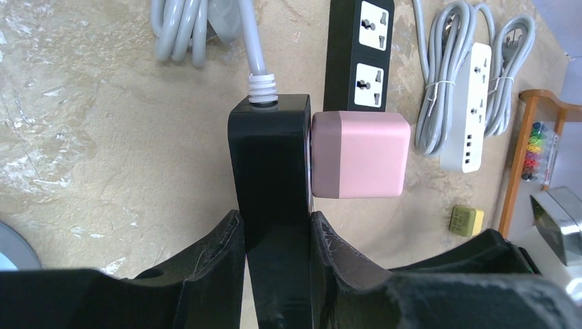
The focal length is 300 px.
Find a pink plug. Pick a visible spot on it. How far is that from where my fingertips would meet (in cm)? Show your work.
Where the fingertips would meet: pixel (279, 217), depth ≈ 14.8 cm
Pink plug: pixel (360, 154), depth ≈ 14.0 cm
Ahead = object depth − fingertip depth = 14.0 − 14.8 = -0.8 cm
Right of the fingertips ≈ 3.9 cm
Down from the fingertips ≈ -3.1 cm
Distance = √(ahead² + right² + down²) = √((-0.8)² + 3.9² + (-3.1)²) = 5.0 cm
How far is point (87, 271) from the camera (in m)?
0.04
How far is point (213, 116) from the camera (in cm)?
21.2
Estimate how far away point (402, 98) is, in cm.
32.9
